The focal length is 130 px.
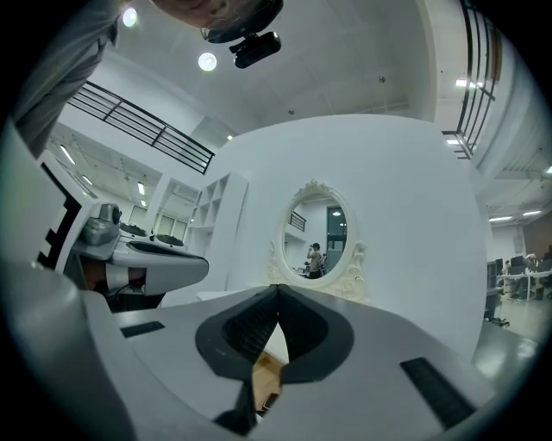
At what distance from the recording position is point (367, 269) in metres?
0.574

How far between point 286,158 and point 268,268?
1.050 metres

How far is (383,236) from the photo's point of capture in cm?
57.5

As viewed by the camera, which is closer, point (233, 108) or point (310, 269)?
point (310, 269)

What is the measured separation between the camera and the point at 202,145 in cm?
315.3

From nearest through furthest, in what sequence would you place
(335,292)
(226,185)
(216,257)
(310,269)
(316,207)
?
(335,292) → (310,269) → (316,207) → (216,257) → (226,185)

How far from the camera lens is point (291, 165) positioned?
1.169 meters

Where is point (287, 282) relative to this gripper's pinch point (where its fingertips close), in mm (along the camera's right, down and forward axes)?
(70, 337, 688)

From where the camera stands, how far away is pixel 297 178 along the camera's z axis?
107.2cm

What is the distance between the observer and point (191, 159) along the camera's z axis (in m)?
2.948

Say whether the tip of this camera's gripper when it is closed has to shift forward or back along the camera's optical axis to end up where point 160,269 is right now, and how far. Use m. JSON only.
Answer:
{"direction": "back", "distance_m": 0.022}

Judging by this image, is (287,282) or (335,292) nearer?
(335,292)

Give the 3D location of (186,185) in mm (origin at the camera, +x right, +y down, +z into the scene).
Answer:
(-2248, -913, 2779)

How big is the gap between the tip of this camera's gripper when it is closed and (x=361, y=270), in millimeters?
671

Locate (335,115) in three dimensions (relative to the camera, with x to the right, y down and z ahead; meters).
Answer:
(0.596, -1.114, 1.071)

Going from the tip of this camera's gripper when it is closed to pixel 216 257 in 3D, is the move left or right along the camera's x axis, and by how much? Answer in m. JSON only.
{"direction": "left", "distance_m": 0.573}

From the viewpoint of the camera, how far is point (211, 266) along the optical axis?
1.106m

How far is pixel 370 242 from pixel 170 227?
5.932 metres

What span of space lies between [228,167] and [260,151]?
81.9 centimetres

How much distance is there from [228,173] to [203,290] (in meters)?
1.227

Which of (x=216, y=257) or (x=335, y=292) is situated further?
(x=216, y=257)

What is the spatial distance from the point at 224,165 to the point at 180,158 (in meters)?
1.688

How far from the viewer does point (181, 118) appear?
2.836 m

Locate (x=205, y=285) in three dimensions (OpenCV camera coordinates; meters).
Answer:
(-0.656, 0.576, 1.033)

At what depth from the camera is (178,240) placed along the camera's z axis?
1.943 metres

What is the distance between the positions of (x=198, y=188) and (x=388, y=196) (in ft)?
11.924

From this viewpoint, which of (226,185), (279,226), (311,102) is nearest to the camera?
(279,226)
